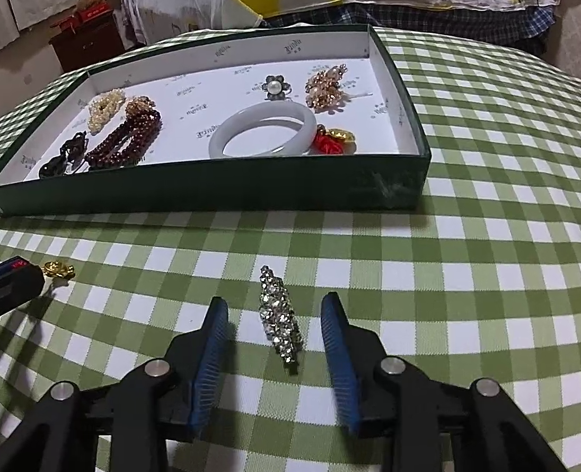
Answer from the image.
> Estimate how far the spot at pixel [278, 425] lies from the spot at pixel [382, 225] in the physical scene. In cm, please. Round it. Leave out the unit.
10
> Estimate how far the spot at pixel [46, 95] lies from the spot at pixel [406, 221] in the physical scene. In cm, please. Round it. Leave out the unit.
57
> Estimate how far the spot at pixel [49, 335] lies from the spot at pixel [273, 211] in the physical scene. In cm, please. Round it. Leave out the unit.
14
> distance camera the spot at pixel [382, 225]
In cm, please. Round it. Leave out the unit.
16
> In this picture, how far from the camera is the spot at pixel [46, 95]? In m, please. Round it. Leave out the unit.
0.39
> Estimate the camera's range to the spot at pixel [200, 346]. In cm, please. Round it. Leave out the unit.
9
